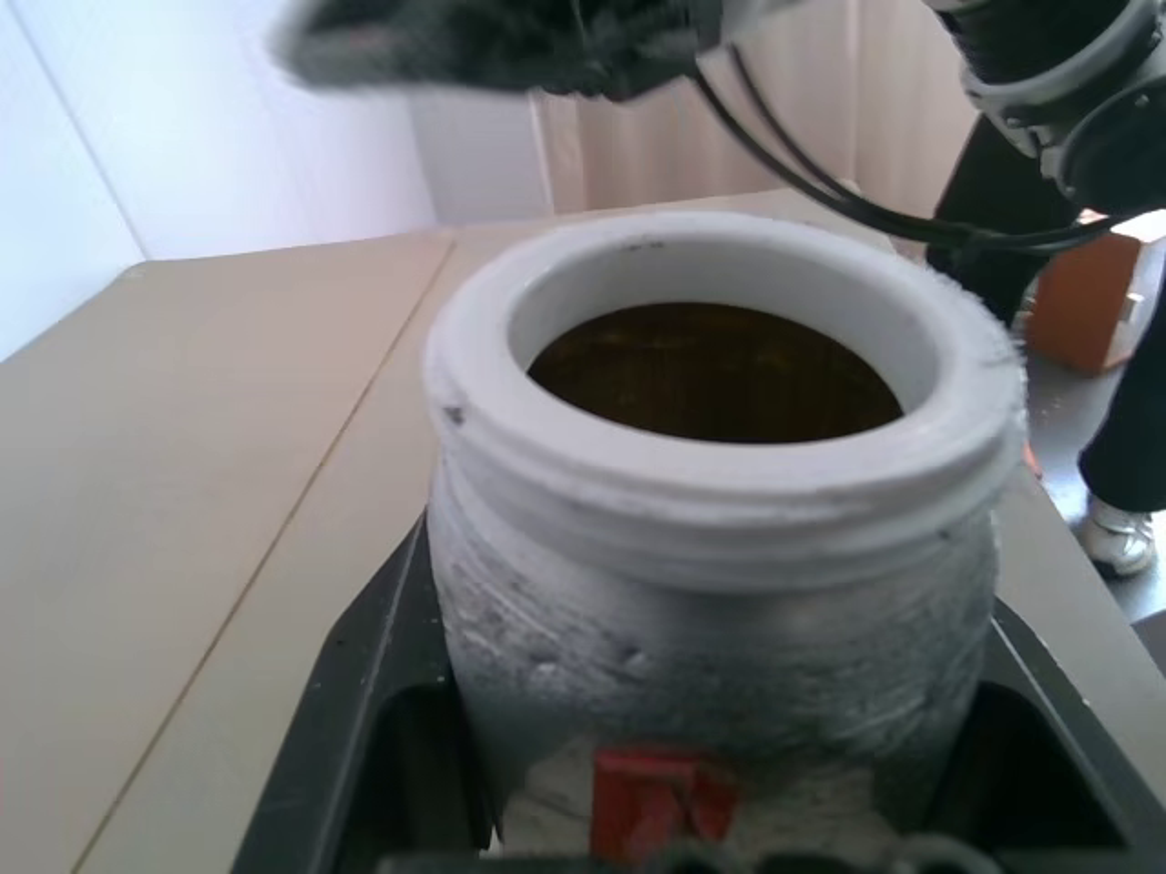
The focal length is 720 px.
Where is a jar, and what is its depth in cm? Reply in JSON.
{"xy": [722, 556], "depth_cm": 5.0}
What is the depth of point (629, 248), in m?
0.065
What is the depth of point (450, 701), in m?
0.062
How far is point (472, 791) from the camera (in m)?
0.067
